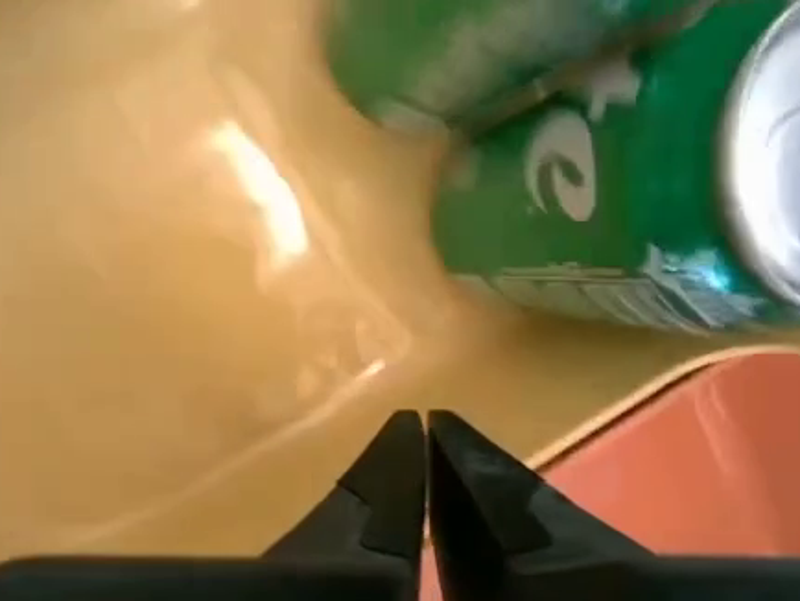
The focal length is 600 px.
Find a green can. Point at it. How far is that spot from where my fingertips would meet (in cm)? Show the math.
Where the fingertips would meet: at (423, 436), depth: about 10.9 cm
Green can: at (579, 209), depth: about 12.2 cm
Ahead = object depth - fingertip depth = 12.2 - 10.9 = 1.3 cm
Right of the fingertips: about 3.3 cm
Down from the fingertips: about -4.4 cm
Total distance = sqrt(ahead^2 + right^2 + down^2) = sqrt(1.3^2 + 3.3^2 + (-4.4)^2) = 5.7 cm
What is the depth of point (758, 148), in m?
0.096
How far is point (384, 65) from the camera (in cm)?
16.2
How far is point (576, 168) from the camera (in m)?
0.121
